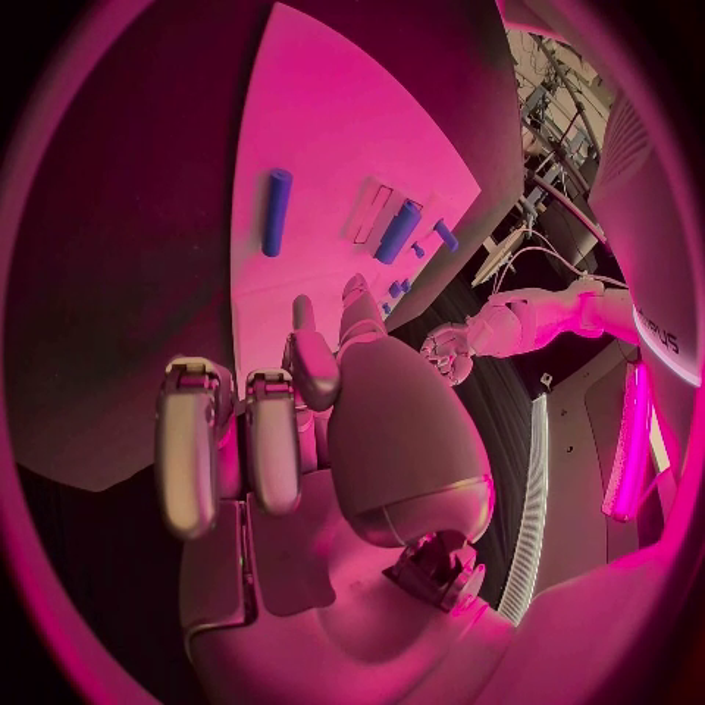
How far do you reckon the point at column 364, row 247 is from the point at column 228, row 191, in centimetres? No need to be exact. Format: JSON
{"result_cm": 16}
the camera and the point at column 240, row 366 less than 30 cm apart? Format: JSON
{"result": true}
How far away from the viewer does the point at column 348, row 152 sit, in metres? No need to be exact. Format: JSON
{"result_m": 0.12}
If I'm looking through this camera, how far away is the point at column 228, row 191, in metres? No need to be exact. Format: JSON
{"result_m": 0.09}
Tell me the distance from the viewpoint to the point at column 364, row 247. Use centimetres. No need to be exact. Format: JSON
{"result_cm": 22}
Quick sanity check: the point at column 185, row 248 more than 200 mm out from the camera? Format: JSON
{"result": false}
